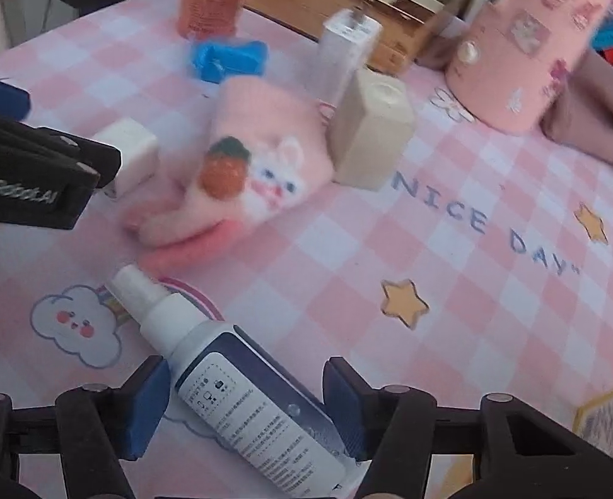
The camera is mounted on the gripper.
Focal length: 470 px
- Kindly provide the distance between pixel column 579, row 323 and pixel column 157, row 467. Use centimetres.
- 24.9 cm
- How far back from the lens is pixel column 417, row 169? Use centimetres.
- 28.3 cm
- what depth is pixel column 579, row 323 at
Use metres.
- 0.255 m
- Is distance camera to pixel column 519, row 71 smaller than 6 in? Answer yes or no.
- no
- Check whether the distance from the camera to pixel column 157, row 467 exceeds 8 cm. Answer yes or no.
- yes
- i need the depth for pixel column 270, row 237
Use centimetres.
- 22.4 cm
